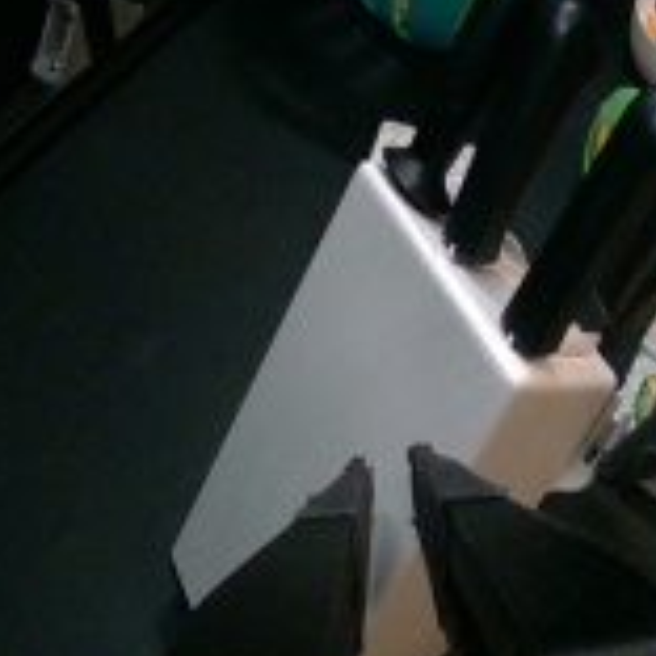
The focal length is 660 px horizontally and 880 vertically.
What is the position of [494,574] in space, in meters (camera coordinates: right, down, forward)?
(0.023, 0.026, 0.089)

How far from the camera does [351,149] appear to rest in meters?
0.39

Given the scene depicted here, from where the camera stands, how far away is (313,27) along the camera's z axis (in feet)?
1.47

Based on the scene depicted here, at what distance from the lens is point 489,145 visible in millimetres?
165

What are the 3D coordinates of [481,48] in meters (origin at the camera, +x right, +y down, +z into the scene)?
(0.039, -0.054, 0.168)

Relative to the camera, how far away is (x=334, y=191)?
14.62 inches

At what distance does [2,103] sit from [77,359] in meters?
0.13

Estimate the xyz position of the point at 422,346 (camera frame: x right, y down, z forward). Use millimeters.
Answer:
(25, 4, 171)

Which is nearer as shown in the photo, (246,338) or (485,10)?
(485,10)

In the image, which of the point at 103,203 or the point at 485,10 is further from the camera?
the point at 103,203

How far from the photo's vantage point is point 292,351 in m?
0.20

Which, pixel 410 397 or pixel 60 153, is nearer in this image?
pixel 410 397

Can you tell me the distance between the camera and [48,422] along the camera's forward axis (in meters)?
0.29

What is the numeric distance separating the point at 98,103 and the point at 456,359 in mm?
301

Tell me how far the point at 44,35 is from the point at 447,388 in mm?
306

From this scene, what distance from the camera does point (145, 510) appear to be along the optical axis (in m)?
0.27

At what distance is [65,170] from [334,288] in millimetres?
230

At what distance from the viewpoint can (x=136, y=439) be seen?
286 mm

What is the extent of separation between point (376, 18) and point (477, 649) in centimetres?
40.3

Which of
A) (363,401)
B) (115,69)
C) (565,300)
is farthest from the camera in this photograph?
(115,69)

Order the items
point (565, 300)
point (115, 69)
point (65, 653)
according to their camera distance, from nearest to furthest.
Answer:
point (565, 300)
point (65, 653)
point (115, 69)

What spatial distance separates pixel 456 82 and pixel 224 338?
173 millimetres

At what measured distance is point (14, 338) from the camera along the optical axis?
308mm
